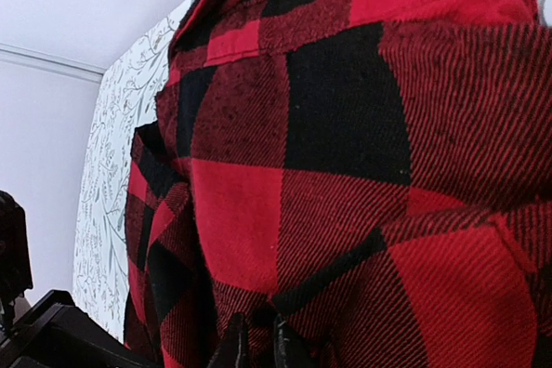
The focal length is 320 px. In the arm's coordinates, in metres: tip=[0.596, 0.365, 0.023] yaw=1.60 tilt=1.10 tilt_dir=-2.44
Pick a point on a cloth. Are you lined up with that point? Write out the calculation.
Cloth: at (342, 174)
Where the gripper would land, going straight down: (260, 322)
Gap right in the image ≈ 0.040 m
Gap up in the image ≈ 0.039 m
Image right, in the arm's axes = (cos(yaw), sin(yaw)) = (cos(1.60), sin(1.60)) = (-0.029, 1.000)
Image up, in the arm's axes = (-sin(yaw), cos(yaw)) = (-1.000, -0.029)
Move = gap right · image right + gap up · image up = 0.040 · (-0.029, 1.000) + 0.039 · (-1.000, -0.029) = (-0.040, 0.039) m
Target = tip + move = (0.596, 0.365) + (-0.040, 0.039) = (0.556, 0.404) m
Length of the move = √((-0.040)² + 0.039²) = 0.056 m
Lined up (within 0.02 m)? 0.056 ≥ 0.02, so no
